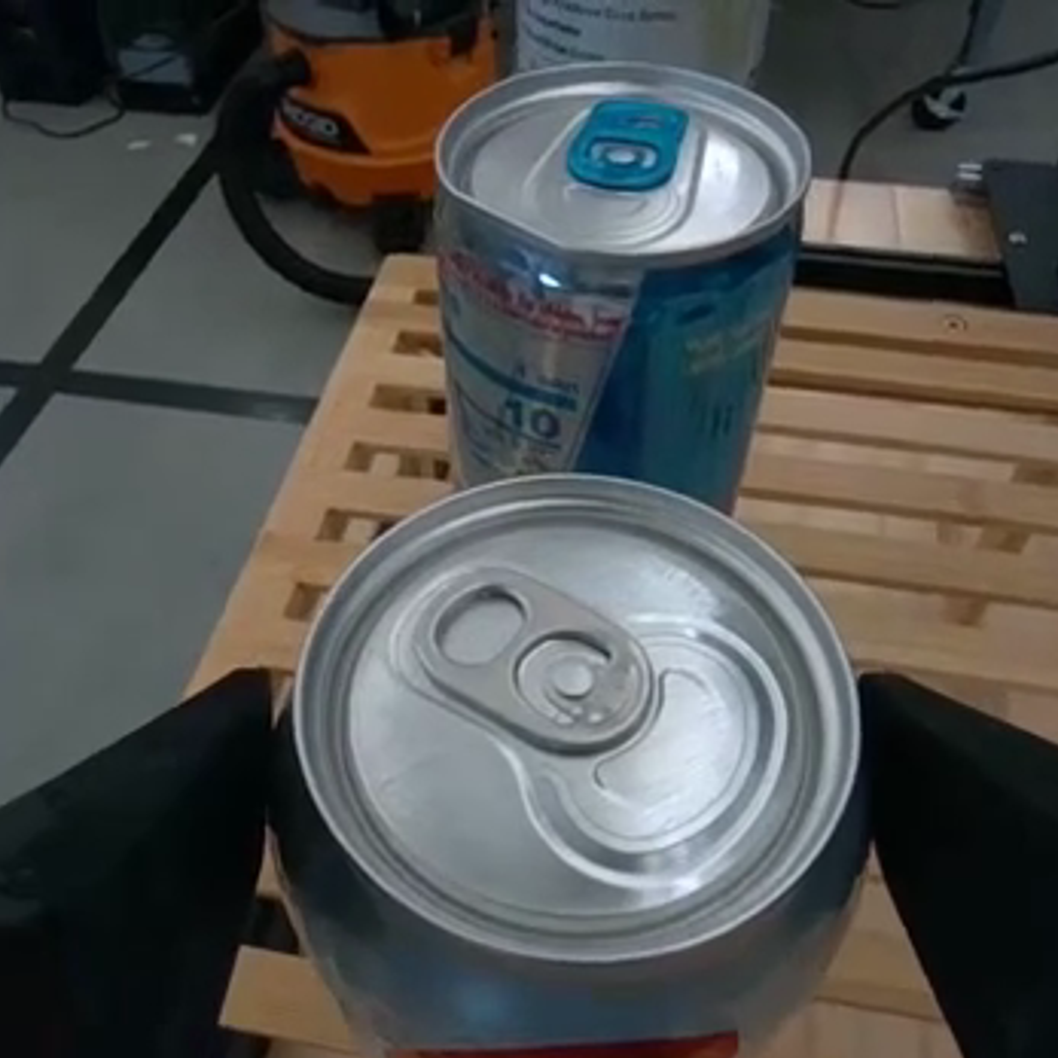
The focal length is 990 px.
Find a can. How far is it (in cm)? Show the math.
Pixel: (571, 794)
Edges: (275, 786), (864, 786)
Size in the image = 864 - 275 = 589 px
Physical size: about 5.6 cm
Depth = focal length * physical size / size in the image = 990 * 5.6 / 589 = 9.4 cm
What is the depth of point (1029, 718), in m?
0.23
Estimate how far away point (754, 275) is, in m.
0.13
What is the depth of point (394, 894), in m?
0.09
